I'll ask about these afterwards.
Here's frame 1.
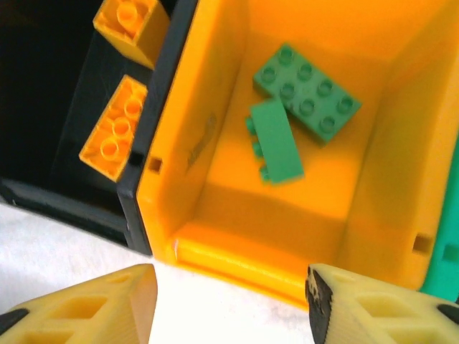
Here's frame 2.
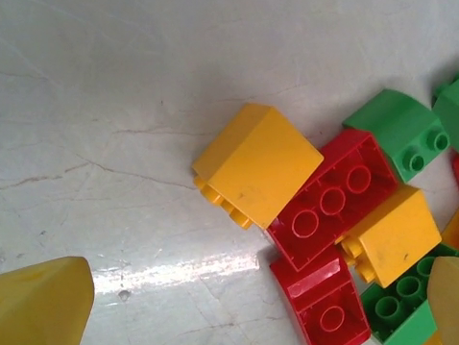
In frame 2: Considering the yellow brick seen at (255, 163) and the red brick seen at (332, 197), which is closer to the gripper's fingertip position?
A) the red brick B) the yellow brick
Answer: B)
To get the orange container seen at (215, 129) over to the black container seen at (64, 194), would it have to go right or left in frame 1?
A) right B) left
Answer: B)
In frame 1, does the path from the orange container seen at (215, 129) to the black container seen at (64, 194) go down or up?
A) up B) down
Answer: B)
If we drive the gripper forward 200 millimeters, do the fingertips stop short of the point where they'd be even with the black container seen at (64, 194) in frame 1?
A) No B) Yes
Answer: A)
